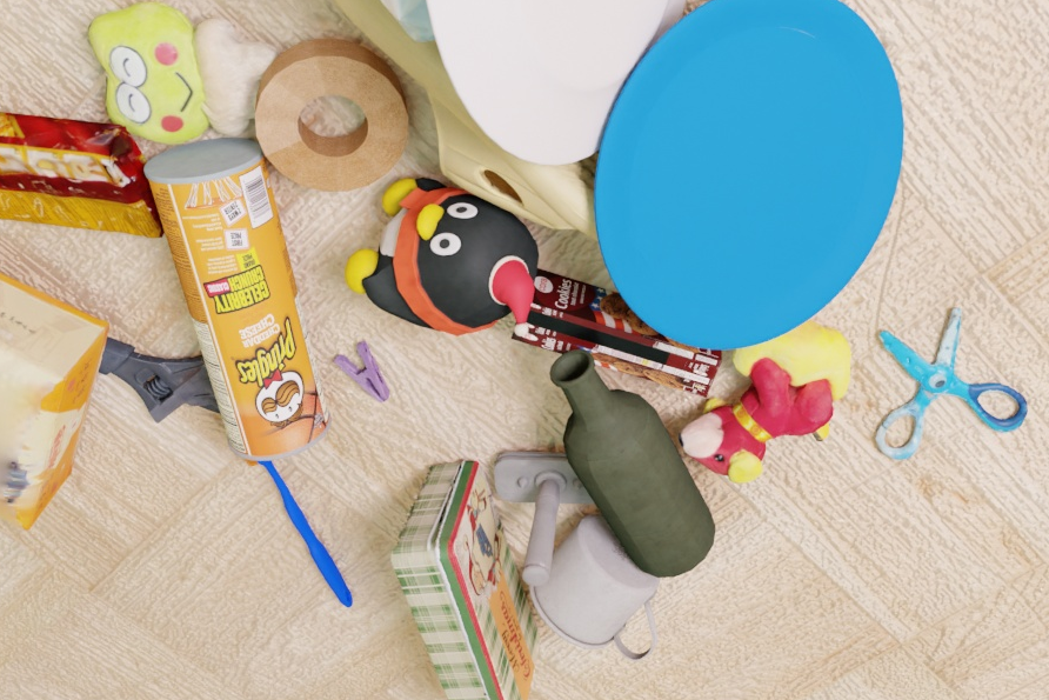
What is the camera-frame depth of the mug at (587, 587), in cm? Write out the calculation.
Opposite edges: (554, 550), (651, 648)
Physical size across the line of sight ≈ 10.9 cm
Apparent size = √((651 − 554)² + (648 − 550)²) = 138 px
Focal length ≈ 1080 px
Distance = focal length × physical size / apparent size = 1080 × 10.9 / 138 = 85.3 cm
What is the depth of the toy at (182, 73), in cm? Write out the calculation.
Opposite edges: (93, 53), (277, 53)
Physical size across the line of sight ≈ 11.6 cm
Apparent size = 277 − 93 = 184 px
Distance = focal length × physical size / apparent size = 1080 × 11.6 / 184 = 68.1 cm
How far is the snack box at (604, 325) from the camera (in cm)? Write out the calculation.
Opposite edges: (531, 305), (720, 365)
Physical size across the line of sight ≈ 13.9 cm
Apparent size = √((720 − 531)² + (365 − 305)²) = 198 px
Distance = focal length × physical size / apparent size = 1080 × 13.9 / 198 = 75.8 cm
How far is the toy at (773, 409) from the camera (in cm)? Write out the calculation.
Opposite edges: (832, 328), (731, 481)
Physical size across the line of sight ≈ 13.2 cm
Apparent size = √((832 − 731)² + (481 − 328)²) = 183 px
Distance = focal length × physical size / apparent size = 1080 × 13.2 / 183 = 77.9 cm
